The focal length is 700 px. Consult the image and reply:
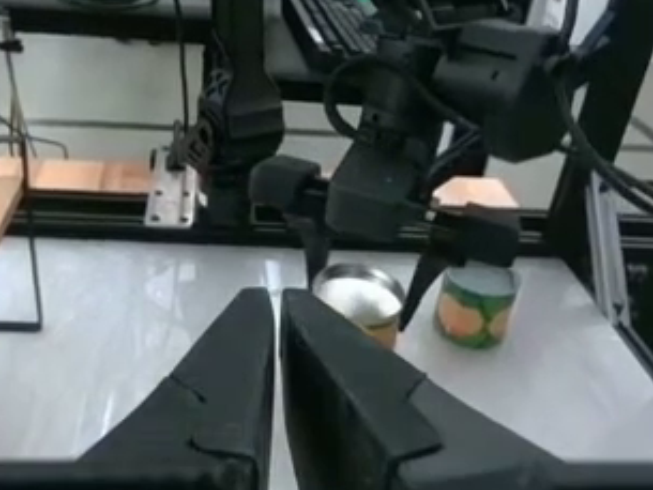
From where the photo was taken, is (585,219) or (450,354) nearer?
(450,354)

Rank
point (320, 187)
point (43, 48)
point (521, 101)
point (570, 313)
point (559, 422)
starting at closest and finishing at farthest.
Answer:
point (521, 101)
point (320, 187)
point (559, 422)
point (570, 313)
point (43, 48)

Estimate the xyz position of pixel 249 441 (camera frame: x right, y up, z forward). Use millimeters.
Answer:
(-7, -17, 62)

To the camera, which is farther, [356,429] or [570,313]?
[570,313]

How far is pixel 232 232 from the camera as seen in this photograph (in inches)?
28.26

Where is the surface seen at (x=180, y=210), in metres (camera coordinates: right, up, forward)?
(-0.155, 0.036, 0.724)

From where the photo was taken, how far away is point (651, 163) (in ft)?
9.831

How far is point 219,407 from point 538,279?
2.319 ft

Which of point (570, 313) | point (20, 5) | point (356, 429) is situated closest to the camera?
point (356, 429)

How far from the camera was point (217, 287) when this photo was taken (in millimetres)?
654

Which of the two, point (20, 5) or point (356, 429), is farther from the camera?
point (20, 5)

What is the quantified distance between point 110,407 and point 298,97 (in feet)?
2.078

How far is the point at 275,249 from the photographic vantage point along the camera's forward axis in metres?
0.724

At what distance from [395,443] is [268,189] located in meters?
0.444

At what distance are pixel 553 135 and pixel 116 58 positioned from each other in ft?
10.955

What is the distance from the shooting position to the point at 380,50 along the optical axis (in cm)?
46.6

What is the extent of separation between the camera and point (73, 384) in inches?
20.64

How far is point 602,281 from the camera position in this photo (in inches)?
28.22

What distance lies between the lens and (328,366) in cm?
7.9

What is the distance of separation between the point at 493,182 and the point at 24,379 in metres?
0.615

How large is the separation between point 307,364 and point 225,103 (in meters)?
0.568

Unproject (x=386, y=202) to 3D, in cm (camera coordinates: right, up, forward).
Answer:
(3.4, 2.6, 42.9)

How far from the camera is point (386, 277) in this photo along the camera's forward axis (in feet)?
1.730
